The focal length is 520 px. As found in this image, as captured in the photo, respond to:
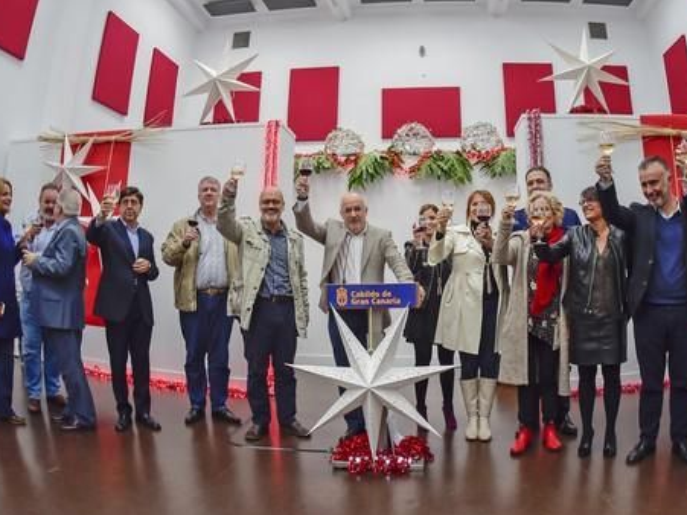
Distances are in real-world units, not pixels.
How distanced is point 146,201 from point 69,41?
11.1 feet

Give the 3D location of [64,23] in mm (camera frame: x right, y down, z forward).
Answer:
(-3478, -2953, 6956)

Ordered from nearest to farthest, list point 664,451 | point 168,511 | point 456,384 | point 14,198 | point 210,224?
point 168,511, point 664,451, point 210,224, point 456,384, point 14,198

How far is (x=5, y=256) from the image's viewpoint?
142 inches

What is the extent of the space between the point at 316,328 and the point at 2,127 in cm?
414

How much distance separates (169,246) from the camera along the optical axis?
364 cm

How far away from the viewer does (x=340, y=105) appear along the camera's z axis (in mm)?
8516

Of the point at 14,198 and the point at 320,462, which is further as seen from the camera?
the point at 14,198

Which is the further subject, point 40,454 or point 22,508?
point 40,454

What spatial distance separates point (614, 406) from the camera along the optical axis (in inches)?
101

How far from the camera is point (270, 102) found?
889cm

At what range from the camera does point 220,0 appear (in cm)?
900

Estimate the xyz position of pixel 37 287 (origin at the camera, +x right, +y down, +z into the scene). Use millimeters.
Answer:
(-1819, 178, 3338)

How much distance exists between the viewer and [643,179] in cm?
244

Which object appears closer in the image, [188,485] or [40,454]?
[188,485]

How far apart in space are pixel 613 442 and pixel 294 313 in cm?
190

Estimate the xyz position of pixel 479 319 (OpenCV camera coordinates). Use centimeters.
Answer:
(78, 35, 290)

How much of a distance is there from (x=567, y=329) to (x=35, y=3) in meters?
7.10

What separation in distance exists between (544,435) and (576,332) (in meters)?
0.63

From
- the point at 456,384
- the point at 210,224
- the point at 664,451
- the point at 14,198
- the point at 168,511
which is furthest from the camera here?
the point at 14,198

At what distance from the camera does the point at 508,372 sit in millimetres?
2716

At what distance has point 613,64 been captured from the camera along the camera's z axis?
8189mm

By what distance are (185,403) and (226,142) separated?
2269 mm
